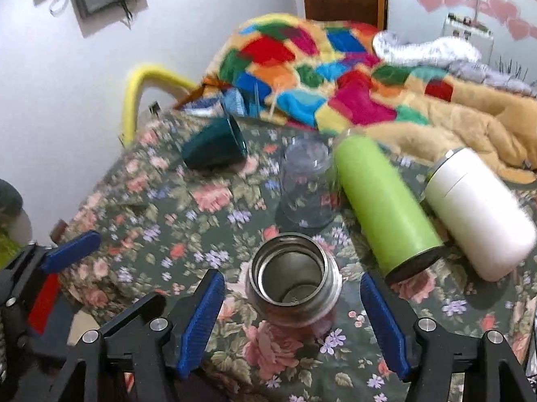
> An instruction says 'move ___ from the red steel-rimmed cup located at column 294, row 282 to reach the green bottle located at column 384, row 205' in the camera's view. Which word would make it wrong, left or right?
left
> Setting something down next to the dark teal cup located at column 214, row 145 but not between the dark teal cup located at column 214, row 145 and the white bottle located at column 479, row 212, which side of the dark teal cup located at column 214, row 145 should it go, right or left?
left
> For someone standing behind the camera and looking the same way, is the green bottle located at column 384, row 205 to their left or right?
right
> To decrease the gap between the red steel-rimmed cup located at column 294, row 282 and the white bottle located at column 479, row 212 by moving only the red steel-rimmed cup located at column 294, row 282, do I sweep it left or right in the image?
right
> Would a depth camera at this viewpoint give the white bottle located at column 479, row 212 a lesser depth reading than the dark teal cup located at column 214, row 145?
yes
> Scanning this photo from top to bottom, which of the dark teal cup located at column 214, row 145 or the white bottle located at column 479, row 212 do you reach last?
the white bottle
